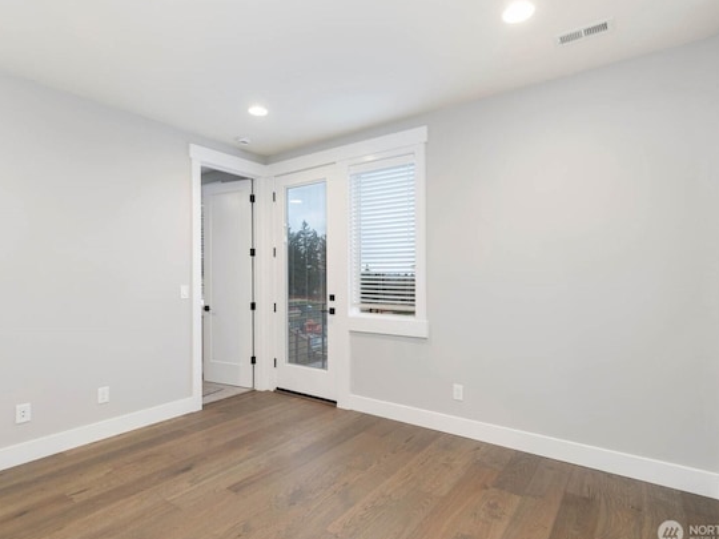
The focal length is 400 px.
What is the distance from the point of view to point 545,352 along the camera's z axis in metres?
2.93

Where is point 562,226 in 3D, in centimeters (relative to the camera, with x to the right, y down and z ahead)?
(143, -30, 287)

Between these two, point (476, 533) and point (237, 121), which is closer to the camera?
point (476, 533)

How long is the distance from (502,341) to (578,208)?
1.10 m

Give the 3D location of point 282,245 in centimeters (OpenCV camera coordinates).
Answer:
(-87, -27, 455)

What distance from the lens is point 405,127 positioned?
142 inches

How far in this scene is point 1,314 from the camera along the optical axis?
271 centimetres

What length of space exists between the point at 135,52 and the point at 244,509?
2.81 metres

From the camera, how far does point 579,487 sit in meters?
2.50

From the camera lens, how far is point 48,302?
9.67 ft

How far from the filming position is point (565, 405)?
2851mm

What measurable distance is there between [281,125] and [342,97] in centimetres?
82

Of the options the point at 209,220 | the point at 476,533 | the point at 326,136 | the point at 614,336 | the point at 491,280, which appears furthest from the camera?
the point at 209,220

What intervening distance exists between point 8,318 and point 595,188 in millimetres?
4101

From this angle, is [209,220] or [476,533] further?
[209,220]

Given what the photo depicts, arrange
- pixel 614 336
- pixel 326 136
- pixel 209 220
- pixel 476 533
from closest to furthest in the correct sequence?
pixel 476 533 → pixel 614 336 → pixel 326 136 → pixel 209 220

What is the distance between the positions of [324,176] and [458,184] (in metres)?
1.48

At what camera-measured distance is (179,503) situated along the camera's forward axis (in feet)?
7.63

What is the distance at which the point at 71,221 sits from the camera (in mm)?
3080

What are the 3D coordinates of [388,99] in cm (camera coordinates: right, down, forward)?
(23, -135, 319)

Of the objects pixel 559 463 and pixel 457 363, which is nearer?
pixel 559 463

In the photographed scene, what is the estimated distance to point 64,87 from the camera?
2957mm

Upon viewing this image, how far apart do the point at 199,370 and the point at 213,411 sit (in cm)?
42
